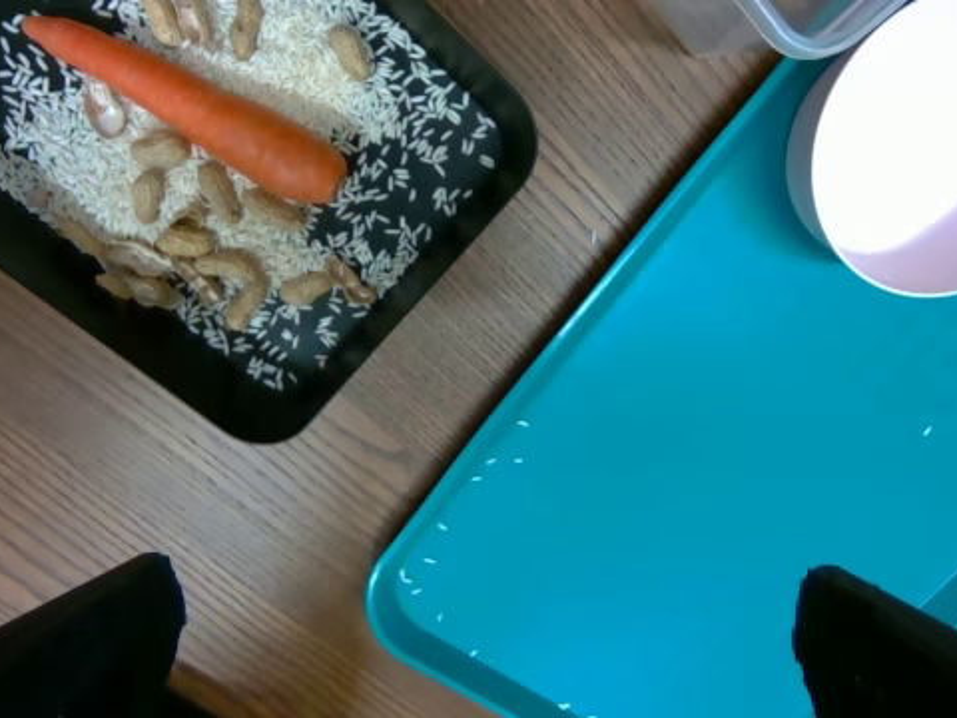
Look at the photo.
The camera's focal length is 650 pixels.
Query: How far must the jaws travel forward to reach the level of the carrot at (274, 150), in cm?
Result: The carrot at (274, 150) is 19.7 cm ahead.
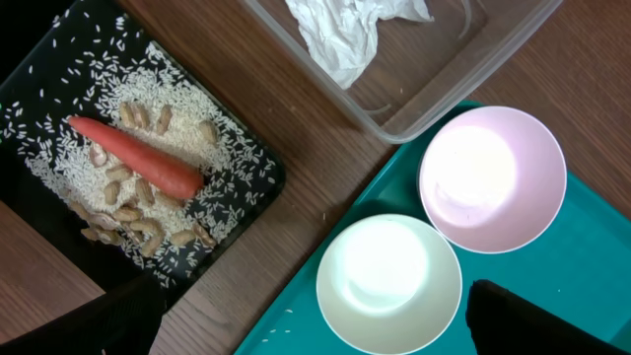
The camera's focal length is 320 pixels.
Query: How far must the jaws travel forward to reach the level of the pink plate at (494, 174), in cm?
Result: The pink plate at (494, 174) is 19.5 cm ahead.
